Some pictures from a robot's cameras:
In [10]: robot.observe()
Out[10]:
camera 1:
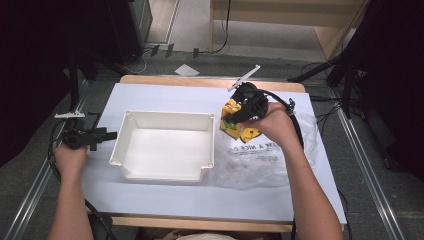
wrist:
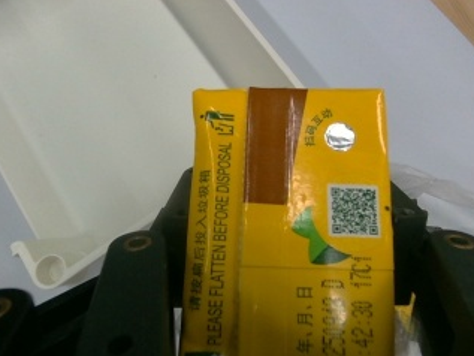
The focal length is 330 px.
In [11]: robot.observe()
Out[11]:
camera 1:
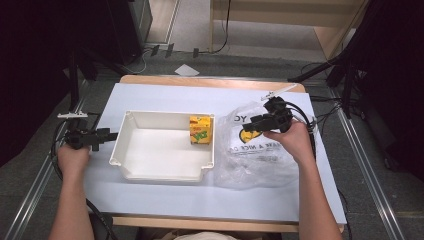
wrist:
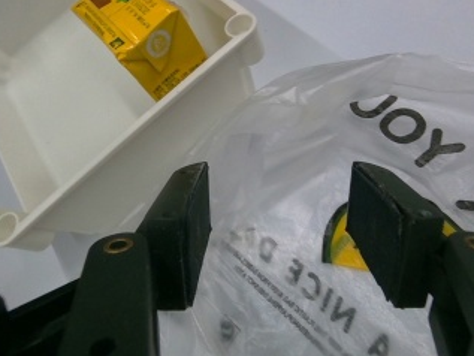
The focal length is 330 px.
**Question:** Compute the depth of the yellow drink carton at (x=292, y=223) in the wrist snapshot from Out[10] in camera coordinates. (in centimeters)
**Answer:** 7.2 cm

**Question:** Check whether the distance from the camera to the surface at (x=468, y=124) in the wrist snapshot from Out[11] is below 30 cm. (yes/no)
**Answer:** yes

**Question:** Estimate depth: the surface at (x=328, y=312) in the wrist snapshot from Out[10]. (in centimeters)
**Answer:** 6.7 cm

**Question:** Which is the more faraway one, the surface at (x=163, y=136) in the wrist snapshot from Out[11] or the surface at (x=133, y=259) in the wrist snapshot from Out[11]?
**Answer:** the surface at (x=163, y=136) in the wrist snapshot from Out[11]

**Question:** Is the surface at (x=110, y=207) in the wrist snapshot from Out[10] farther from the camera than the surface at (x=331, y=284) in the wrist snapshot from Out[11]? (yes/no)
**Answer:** yes

